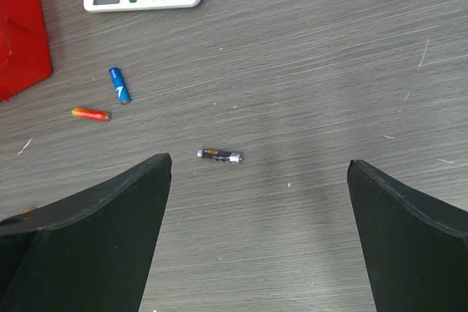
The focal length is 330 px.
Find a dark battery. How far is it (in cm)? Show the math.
Position in the image: (220, 156)
Opposite edges: (197, 152), (243, 159)
Size in pixels = sqrt((243 - 197)^2 + (159 - 152)^2) = 47 px
Actual size: about 4.5 cm
Distance = focal length * actual size / size in pixels = 330 * 4.5 / 47 = 31.6 cm
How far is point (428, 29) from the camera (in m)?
0.290
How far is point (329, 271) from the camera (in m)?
0.273
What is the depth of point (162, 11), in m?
0.361
